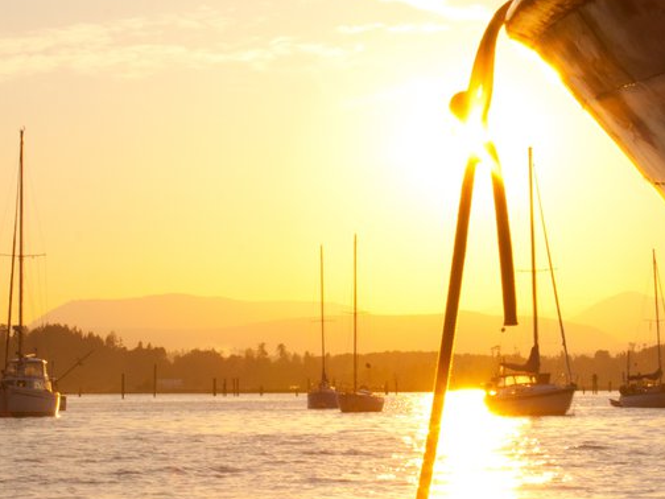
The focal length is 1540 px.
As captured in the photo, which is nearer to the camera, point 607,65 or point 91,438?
point 607,65

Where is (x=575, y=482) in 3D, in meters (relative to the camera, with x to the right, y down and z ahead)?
(5.19, 4.96, 33.05)

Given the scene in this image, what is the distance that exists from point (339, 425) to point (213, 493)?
48.5 m

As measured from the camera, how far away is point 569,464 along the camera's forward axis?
1588 inches

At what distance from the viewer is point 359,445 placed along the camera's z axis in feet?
176

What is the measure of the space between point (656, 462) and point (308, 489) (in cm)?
1303

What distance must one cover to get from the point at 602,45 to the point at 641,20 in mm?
460

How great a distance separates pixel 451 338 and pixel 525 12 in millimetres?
1236

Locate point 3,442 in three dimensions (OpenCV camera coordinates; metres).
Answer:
(-11.97, 7.02, 56.32)

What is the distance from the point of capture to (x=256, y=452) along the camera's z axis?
4876cm

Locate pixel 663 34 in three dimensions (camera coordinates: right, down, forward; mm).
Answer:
(1034, -671, 4805)

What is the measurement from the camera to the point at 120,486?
32617 millimetres

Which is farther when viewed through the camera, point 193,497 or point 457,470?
point 457,470

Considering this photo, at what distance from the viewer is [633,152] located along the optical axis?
6198 mm

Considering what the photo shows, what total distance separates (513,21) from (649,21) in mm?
1147

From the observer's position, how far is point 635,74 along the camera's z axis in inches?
206

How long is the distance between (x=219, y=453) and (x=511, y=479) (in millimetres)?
15868

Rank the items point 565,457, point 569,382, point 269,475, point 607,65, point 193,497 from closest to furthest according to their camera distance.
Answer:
point 607,65
point 193,497
point 269,475
point 565,457
point 569,382

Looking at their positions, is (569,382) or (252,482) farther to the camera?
(569,382)

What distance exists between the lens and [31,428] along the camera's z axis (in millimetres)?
75072

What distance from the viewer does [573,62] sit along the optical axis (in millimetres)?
5734

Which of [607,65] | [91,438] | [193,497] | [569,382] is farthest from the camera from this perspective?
[569,382]

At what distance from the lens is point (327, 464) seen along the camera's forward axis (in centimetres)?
4099
